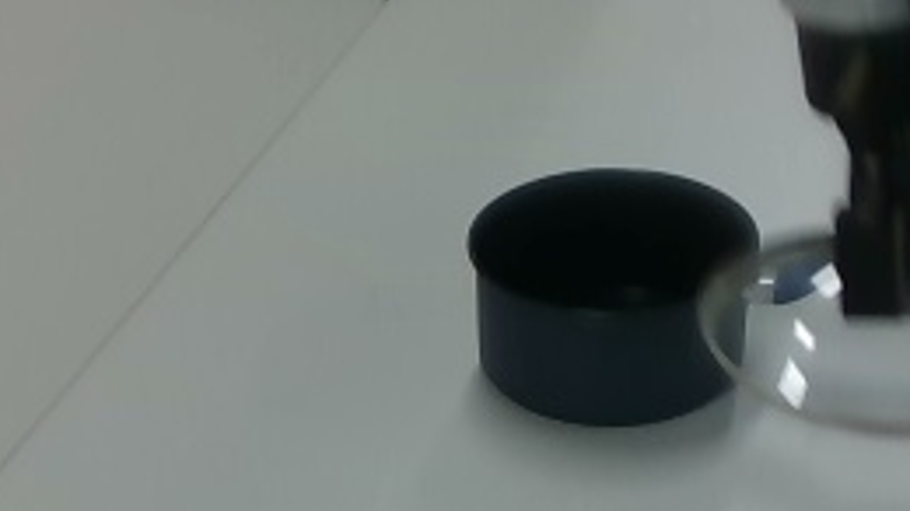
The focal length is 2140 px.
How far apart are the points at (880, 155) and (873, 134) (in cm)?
1.1
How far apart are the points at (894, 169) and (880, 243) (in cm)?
3.4
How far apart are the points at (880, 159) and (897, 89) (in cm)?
3.6
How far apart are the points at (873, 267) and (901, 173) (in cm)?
4.3
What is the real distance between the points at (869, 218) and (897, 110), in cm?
4.8
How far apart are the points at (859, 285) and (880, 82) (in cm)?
9.7
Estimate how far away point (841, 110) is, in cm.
93.0
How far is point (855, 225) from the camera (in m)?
0.929
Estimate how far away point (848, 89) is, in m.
0.921
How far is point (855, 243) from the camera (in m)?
0.937
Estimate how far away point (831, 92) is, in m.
0.929
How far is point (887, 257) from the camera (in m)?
0.937
